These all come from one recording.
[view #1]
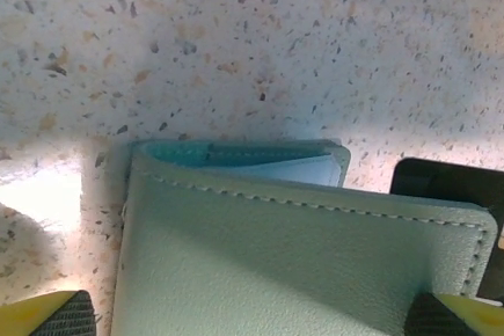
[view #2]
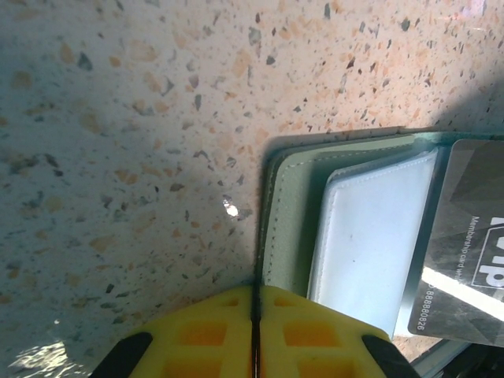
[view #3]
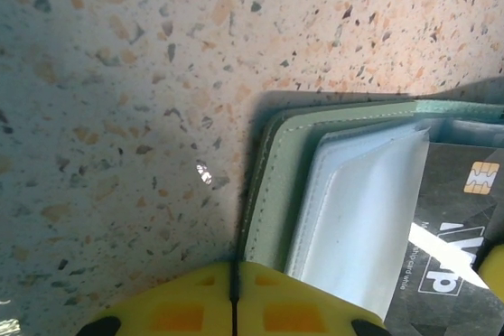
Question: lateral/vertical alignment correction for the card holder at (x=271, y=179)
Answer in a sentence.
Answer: I'd say 0.8 cm right and 2.9 cm up.

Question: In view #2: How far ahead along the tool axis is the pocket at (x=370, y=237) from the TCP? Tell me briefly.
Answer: Estimated 1.1 cm.

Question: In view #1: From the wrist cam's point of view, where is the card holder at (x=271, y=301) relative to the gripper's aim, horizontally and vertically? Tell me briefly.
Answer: 0.4 cm right and 0.2 cm up in the tool frame.

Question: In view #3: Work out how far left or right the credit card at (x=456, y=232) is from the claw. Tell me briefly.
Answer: Best guess: 7.6 cm right.

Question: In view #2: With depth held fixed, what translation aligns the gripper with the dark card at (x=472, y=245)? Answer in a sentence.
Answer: Adjust 8.2 cm right and 0.2 cm up.

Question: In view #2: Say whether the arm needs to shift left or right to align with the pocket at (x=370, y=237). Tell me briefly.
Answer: right

